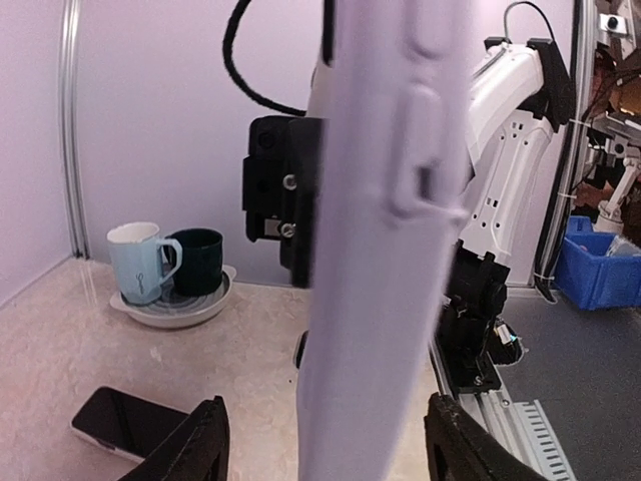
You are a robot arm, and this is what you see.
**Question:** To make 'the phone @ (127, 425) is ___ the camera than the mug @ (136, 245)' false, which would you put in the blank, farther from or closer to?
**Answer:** Farther from

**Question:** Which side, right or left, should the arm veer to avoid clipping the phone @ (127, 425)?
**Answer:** Right

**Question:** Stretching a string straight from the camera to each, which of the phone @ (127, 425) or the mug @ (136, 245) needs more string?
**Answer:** The mug

